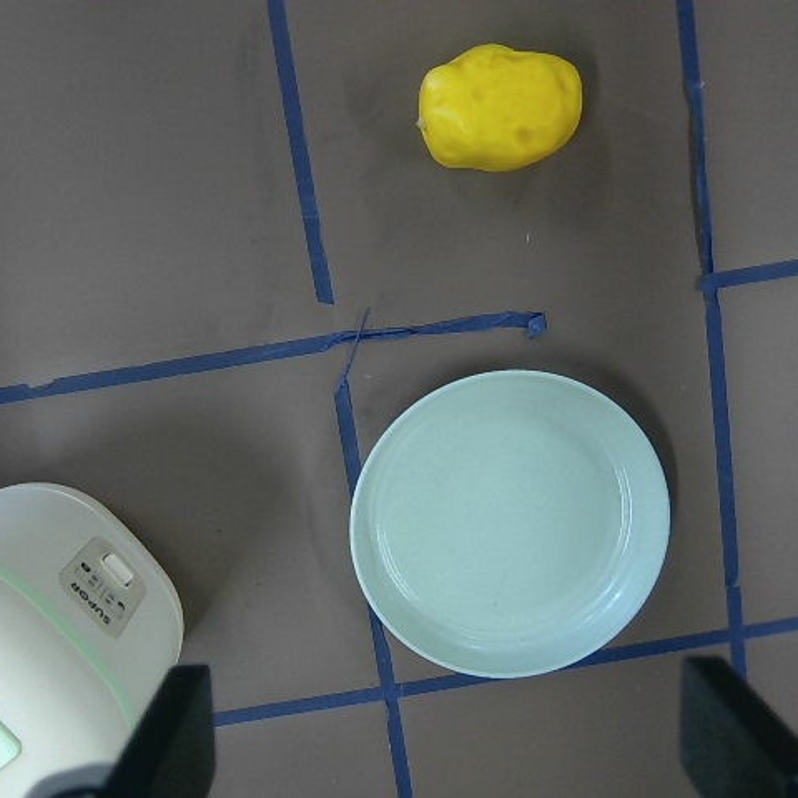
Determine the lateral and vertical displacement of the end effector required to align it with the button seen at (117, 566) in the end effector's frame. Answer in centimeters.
left: 15.8, then down: 6.2
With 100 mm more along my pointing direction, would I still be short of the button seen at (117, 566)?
yes
